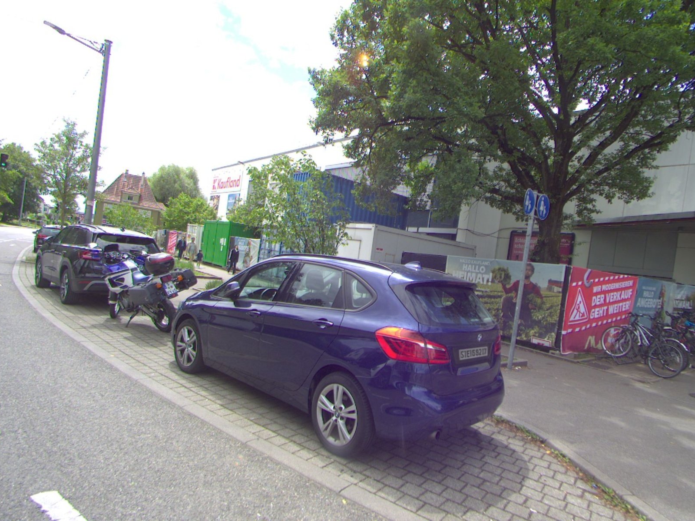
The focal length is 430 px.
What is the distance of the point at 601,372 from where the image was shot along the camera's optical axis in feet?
26.9

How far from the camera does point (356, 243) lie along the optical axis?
54.2 ft

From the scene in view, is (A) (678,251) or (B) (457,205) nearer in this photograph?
(B) (457,205)

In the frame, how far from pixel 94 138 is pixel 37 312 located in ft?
39.4

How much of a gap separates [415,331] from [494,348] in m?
1.12

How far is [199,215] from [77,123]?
21.4 m

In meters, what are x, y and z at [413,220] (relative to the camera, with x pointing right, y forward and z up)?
(4.29, 27.58, 2.48)

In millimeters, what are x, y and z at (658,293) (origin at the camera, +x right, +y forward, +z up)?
(9231, 12160, -938)

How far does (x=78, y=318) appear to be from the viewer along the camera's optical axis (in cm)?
804

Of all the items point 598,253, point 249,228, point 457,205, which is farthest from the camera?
point 249,228

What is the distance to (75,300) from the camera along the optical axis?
9083mm

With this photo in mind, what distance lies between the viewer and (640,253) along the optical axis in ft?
63.0

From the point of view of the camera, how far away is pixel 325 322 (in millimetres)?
3728

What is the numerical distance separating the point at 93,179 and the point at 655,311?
2064 centimetres

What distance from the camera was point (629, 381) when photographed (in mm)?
7655

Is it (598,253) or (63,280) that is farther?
(598,253)

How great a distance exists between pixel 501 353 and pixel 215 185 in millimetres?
58837

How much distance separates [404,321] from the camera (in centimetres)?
330

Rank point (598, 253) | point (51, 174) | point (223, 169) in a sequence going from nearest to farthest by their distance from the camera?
point (51, 174) < point (598, 253) < point (223, 169)

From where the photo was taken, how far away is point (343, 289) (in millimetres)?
3787

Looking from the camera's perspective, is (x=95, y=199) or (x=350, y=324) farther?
(x=95, y=199)

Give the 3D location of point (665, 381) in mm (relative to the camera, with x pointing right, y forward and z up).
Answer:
(6212, 7951, -2280)

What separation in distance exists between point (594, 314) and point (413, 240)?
7985 mm
